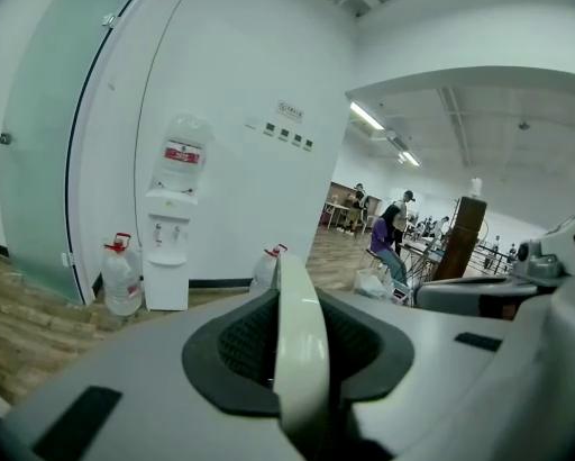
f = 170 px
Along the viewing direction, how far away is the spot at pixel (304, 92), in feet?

3.7

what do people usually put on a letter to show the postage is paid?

a stamp

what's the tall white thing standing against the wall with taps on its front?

it's a water dispenser.

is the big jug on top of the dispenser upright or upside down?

it's upside down, with its neck down in the dispenser.

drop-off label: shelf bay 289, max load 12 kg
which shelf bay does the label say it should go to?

shelf bay 289

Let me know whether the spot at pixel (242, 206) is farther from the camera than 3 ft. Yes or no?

Yes.

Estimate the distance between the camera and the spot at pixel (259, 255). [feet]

5.1

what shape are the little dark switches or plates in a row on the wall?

small squares

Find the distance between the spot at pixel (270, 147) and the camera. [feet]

4.0

